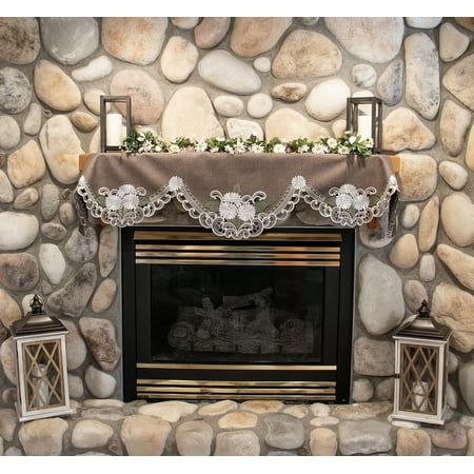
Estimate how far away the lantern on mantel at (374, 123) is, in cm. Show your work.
Opposite edges: (374, 96), (373, 153)
Real size ≈ 24.7 cm
Apparent size = √((374 − 373)² + (153 − 96)²) = 57 px
Focal length ≈ 560 px
Distance from the camera = focal length × real size / apparent size = 560 × 24.7 / 57 = 242.7 cm
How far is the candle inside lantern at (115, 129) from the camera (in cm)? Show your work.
Opposite edges: (116, 112), (115, 146)
Real size ≈ 14.4 cm
Apparent size = √((116 − 115)² + (146 − 112)²) = 34 px
Distance from the camera = focal length × real size / apparent size = 560 × 14.4 / 34 = 237.2 cm
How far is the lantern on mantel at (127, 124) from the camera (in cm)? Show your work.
Opposite edges: (114, 95), (114, 150)
Real size ≈ 23.6 cm
Apparent size = 150 − 95 = 55 px
Distance from the camera = focal length × real size / apparent size = 560 × 23.6 / 55 = 240.3 cm
